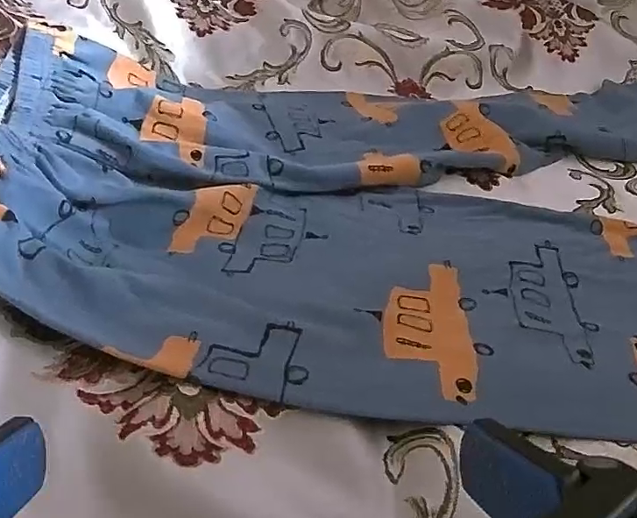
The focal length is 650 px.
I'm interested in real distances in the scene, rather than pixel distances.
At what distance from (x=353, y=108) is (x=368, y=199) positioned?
6.56 inches

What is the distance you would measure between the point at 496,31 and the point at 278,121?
302 millimetres

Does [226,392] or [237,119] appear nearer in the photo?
[226,392]

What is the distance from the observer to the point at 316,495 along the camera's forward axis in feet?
0.72

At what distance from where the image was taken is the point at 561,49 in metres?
0.65

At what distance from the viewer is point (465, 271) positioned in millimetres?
339

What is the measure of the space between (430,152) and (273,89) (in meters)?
0.20

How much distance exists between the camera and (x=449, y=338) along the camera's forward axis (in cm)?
29.0

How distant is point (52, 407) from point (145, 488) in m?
0.06

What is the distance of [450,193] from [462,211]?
3.5 cm

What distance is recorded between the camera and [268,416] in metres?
0.25

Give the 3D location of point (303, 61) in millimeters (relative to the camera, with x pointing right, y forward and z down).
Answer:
(-12, 594, -185)

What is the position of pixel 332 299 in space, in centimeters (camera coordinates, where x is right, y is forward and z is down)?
(0.7, 31.1, 1.9)

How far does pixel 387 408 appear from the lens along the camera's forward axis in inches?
9.87

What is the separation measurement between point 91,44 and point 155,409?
311 millimetres

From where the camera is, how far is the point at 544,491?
98 mm

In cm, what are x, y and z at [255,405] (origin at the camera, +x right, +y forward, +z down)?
(-2.4, 24.9, 5.7)

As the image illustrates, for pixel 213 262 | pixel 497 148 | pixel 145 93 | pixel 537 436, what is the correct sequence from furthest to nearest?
pixel 497 148 → pixel 145 93 → pixel 213 262 → pixel 537 436

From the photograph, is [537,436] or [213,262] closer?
[537,436]

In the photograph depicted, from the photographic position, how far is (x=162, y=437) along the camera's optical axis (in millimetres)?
225

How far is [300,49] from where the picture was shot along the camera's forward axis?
0.60 metres

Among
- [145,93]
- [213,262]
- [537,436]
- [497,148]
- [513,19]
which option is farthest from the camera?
[513,19]

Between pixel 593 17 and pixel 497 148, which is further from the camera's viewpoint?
pixel 593 17
